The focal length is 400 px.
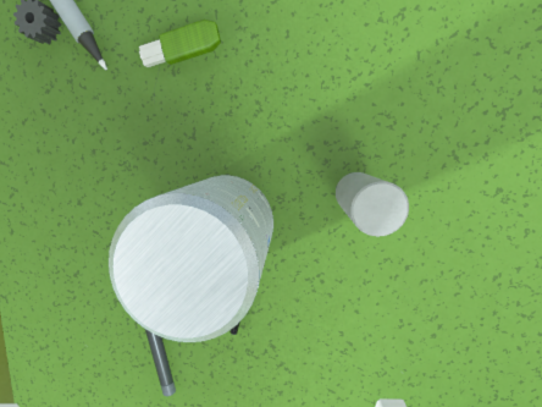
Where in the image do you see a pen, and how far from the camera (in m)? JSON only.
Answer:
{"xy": [161, 363], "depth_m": 0.286}

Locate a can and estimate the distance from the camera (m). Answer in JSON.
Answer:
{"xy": [192, 258], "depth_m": 0.158}

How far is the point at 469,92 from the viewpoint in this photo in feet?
0.860

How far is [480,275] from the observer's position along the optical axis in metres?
0.275

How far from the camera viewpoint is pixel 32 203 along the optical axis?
0.937 ft

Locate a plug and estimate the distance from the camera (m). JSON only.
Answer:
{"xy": [182, 43], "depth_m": 0.254}

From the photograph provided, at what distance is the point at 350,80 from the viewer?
264 mm

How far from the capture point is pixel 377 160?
26.9cm

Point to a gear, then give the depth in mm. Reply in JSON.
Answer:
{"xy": [37, 21], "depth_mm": 252}

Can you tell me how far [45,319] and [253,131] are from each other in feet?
0.739

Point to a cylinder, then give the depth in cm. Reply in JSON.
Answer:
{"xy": [372, 203], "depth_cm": 19.5}

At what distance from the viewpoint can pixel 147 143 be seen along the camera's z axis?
10.84 inches

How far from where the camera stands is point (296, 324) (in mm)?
287

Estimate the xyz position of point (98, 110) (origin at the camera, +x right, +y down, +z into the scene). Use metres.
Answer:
(-0.122, -0.065, 0.274)

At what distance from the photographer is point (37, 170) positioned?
0.925 ft

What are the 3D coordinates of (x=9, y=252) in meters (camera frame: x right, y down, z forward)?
(-0.211, 0.038, 0.292)
